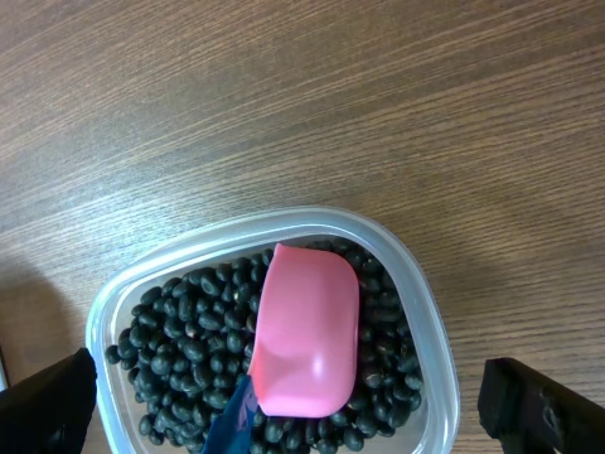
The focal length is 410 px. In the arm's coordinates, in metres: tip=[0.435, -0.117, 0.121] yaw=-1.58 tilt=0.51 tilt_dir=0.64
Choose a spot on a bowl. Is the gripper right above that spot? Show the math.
Bowl: at (238, 237)
Going straight down, the gripper lands at: (355, 304)
Gap right in the picture ≈ -0.048 m
Gap up in the picture ≈ 0.028 m
Picture right, in the arm's axes = (cos(yaw), sin(yaw)) = (cos(-1.58), sin(-1.58)) = (-0.009, -1.000)
Picture up, in the arm's axes = (-sin(yaw), cos(yaw)) = (1.000, -0.009)
Move = gap right · picture right + gap up · picture up = -0.048 · (-0.009, -1.000) + 0.028 · (1.000, -0.009) = (0.028, 0.048) m
Goal = tip + move = (0.435, -0.117) + (0.028, 0.048) = (0.463, -0.069) m
Length of the move = √(0.028² + 0.048²) = 0.056 m
Lined up (within 0.02 m)? 0.056 ≥ 0.02, so no
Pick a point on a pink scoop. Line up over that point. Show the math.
Pink scoop: at (303, 367)
Going straight down, the gripper lands at: (355, 304)
Gap right in the picture ≈ -0.016 m
Gap up in the picture ≈ -0.021 m
Picture right, in the arm's axes = (cos(yaw), sin(yaw)) = (cos(-1.58), sin(-1.58)) = (-0.009, -1.000)
Picture up, in the arm's axes = (-sin(yaw), cos(yaw)) = (1.000, -0.009)
Move = gap right · picture right + gap up · picture up = -0.016 · (-0.009, -1.000) + (-0.021) · (1.000, -0.009) = (-0.021, 0.016) m
Goal = tip + move = (0.435, -0.117) + (-0.021, 0.016) = (0.414, -0.101) m
Length of the move = √((-0.021)² + 0.016²) = 0.026 m
Already lined up (within 0.02 m)? 0.026 ≥ 0.02, so no
